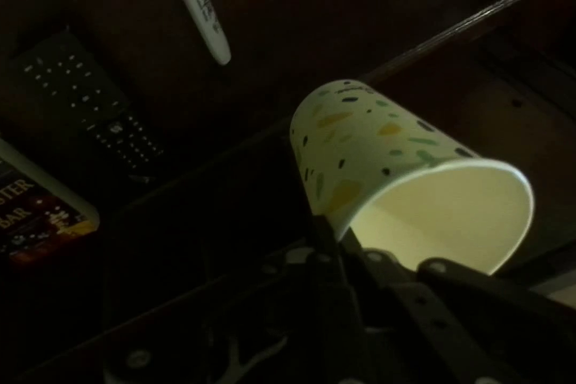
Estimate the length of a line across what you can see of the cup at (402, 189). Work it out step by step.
True size: about 12.7 cm
Edge pixels: (291, 128), (513, 251)
Size in pixels = sqrt((513 - 291)^2 + (251 - 128)^2) = 254 px
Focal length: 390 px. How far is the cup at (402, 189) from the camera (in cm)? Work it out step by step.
Depth = focal length * true size / size in pixels = 390 * 12.7 / 254 = 19.5 cm
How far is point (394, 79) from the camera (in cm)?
39.4
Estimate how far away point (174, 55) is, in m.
0.338
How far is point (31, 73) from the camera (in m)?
0.291
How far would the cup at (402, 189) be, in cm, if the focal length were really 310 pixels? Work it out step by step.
Depth = focal length * true size / size in pixels = 310 * 12.7 / 254 = 15.5 cm
